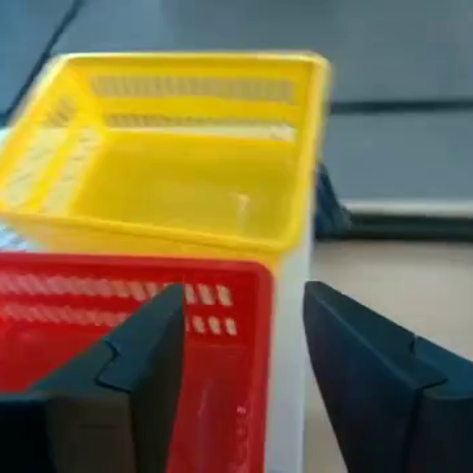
Laterally, the yellow basket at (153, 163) lies away from the gripper tips by five centimetres to the left.
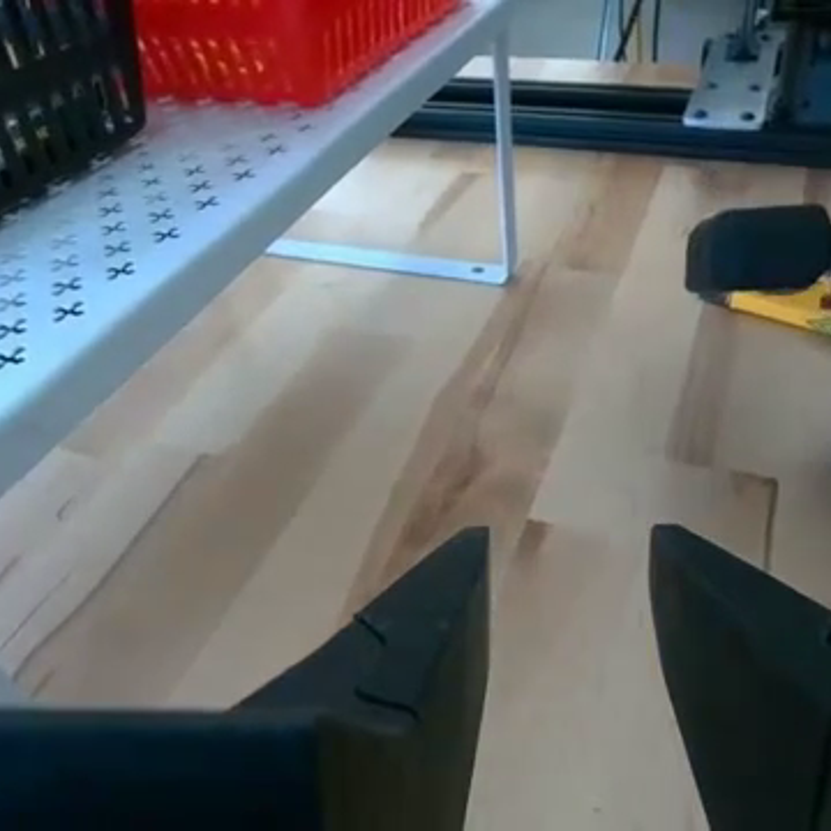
Laterally, the red basket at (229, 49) lies away from the gripper tips by nine centimetres to the left.
